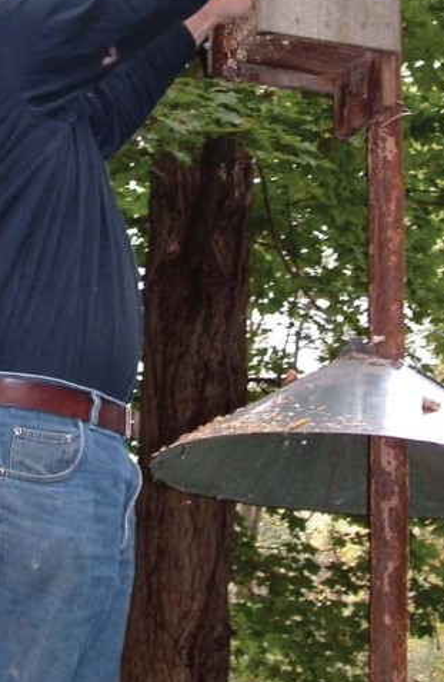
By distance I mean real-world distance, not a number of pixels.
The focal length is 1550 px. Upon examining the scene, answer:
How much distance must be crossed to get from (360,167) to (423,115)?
2.27 ft

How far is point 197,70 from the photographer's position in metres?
7.04

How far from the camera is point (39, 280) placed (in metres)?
2.61

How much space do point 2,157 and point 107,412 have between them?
1.56 ft

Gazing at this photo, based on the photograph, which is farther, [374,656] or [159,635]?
[159,635]

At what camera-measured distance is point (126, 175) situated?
6846mm

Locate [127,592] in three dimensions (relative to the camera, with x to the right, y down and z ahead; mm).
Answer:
(-162, 428, 2685)

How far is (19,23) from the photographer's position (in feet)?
8.71

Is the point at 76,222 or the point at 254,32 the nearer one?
the point at 76,222

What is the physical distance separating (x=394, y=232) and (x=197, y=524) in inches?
172

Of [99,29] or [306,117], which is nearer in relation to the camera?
[99,29]

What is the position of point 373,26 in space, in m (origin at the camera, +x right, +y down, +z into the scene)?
(0.32, -0.67, 3.30)

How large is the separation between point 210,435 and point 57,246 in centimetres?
45

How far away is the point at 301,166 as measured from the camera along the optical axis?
811 cm

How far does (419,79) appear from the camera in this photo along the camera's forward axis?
7759 millimetres

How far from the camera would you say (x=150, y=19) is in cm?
265

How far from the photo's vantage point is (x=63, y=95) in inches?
107

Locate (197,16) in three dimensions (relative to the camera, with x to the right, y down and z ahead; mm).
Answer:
(-51, -694, 3293)

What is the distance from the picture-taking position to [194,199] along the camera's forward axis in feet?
24.7

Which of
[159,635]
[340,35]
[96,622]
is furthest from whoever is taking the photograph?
[159,635]

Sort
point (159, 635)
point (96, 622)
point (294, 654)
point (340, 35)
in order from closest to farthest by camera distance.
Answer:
point (96, 622), point (340, 35), point (159, 635), point (294, 654)

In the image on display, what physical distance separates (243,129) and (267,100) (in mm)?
528

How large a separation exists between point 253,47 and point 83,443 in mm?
1308
